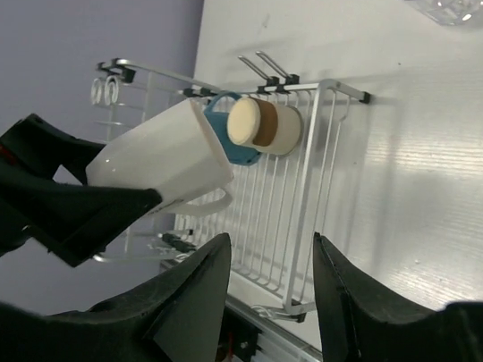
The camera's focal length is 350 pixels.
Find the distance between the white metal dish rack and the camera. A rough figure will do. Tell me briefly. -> That's 61 centimeters.
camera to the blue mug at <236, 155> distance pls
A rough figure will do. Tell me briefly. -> 54 centimeters from the camera.
